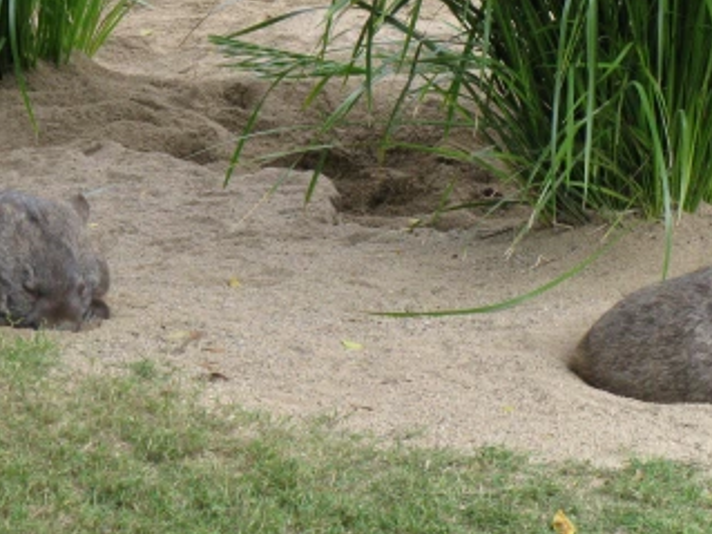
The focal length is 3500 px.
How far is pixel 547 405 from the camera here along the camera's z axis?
900 centimetres

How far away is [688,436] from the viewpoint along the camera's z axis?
867 cm

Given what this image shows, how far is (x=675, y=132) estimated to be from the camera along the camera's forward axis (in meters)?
11.0

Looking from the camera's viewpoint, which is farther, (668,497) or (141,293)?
(141,293)

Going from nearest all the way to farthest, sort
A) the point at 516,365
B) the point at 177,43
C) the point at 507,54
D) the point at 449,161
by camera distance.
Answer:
the point at 516,365 → the point at 507,54 → the point at 449,161 → the point at 177,43

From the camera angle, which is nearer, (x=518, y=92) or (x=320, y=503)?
(x=320, y=503)

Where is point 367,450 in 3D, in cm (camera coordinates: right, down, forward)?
(3, 44, 851)

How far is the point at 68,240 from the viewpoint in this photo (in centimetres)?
1041

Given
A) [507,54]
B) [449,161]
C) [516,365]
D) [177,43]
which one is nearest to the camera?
[516,365]

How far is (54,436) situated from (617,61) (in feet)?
7.95

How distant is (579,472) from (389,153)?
22.1ft

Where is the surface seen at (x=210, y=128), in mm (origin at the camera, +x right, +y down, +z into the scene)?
(-626, -598, 15185)

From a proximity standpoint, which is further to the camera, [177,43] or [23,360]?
[177,43]

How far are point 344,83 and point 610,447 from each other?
24.5 feet

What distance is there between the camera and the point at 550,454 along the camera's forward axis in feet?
27.8

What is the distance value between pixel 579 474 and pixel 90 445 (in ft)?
3.93

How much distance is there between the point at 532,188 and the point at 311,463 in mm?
3158

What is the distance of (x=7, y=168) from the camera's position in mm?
13758

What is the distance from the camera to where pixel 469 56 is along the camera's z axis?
10884 millimetres

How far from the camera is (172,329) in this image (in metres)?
10.1

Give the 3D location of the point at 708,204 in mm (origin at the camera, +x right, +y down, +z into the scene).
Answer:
(1158, -206, 11481)

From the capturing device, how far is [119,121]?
15099 millimetres

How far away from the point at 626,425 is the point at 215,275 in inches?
113
